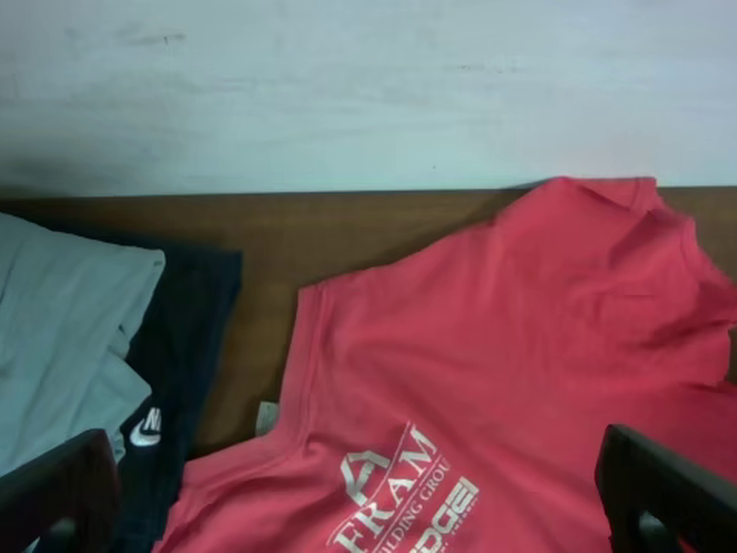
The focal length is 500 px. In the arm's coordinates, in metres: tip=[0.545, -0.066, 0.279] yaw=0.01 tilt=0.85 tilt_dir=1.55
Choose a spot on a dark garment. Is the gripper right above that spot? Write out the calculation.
Dark garment: at (172, 355)
Spot straight below the gripper: (344, 475)
Offset right in the picture ≈ -0.119 m
Offset up in the picture ≈ 0.075 m
Picture right, in the arm's axes = (cos(yaw), sin(yaw)) = (cos(0.01), sin(0.01)) = (1.000, 0.010)
Picture up, in the arm's axes = (-sin(yaw), cos(yaw)) = (-0.010, 1.000)
Move = offset right * picture right + offset up * picture up = -0.119 * (1.000, 0.010) + 0.075 * (-0.010, 1.000) = (-0.120, 0.074) m
New position = tip + move = (0.545, -0.066) + (-0.120, 0.074) = (0.425, 0.008) m
Distance to move = sqrt((-0.120)^2 + 0.074^2) = 0.141 m
Lined up (within 0.02 m)? 0.141 >= 0.02, so no
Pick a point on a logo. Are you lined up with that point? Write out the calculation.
Logo: at (146, 435)
Spot straight below the gripper: (344, 475)
Offset right in the picture ≈ -0.129 m
Offset up in the picture ≈ 0.022 m
Picture right, in the arm's axes = (cos(yaw), sin(yaw)) = (cos(0.01), sin(0.01)) = (1.000, 0.010)
Picture up, in the arm's axes = (-sin(yaw), cos(yaw)) = (-0.010, 1.000)
Move = offset right * picture right + offset up * picture up = -0.129 * (1.000, 0.010) + 0.022 * (-0.010, 1.000) = (-0.129, 0.021) m
New position = tip + move = (0.545, -0.066) + (-0.129, 0.021) = (0.416, -0.045) m
Distance to move = sqrt((-0.129)^2 + 0.021^2) = 0.131 m
Lined up (within 0.02 m)? 0.131 >= 0.02, so no
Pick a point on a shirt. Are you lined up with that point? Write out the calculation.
Shirt: at (538, 332)
Spot straight below the gripper: (344, 475)
Offset right in the picture ≈ 0.153 m
Offset up in the picture ≈ 0.107 m
Picture right, in the arm's axes = (cos(yaw), sin(yaw)) = (cos(0.01), sin(0.01)) = (1.000, 0.010)
Picture up, in the arm's axes = (-sin(yaw), cos(yaw)) = (-0.010, 1.000)
Move = offset right * picture right + offset up * picture up = 0.153 * (1.000, 0.010) + 0.107 * (-0.010, 1.000) = (0.152, 0.109) m
New position = tip + move = (0.545, -0.066) + (0.152, 0.109) = (0.697, 0.043) m
Distance to move = sqrt(0.152^2 + 0.109^2) = 0.187 m
Lined up (within 0.02 m)? 0.187 >= 0.02, so no
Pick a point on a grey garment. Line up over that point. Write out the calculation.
Grey garment: at (9, 304)
Spot straight below the gripper: (344, 475)
Offset right in the picture ≈ -0.208 m
Offset up in the picture ≈ 0.094 m
Picture right, in the arm's axes = (cos(yaw), sin(yaw)) = (cos(0.01), sin(0.01)) = (1.000, 0.010)
Picture up, in the arm's axes = (-sin(yaw), cos(yaw)) = (-0.010, 1.000)
Move = offset right * picture right + offset up * picture up = -0.208 * (1.000, 0.010) + 0.094 * (-0.010, 1.000) = (-0.209, 0.092) m
New position = tip + move = (0.545, -0.066) + (-0.209, 0.092) = (0.336, 0.026) m
Distance to move = sqrt((-0.209)^2 + 0.092^2) = 0.228 m
Lined up before the move (within 0.02 m)? 0.228 >= 0.02, so no
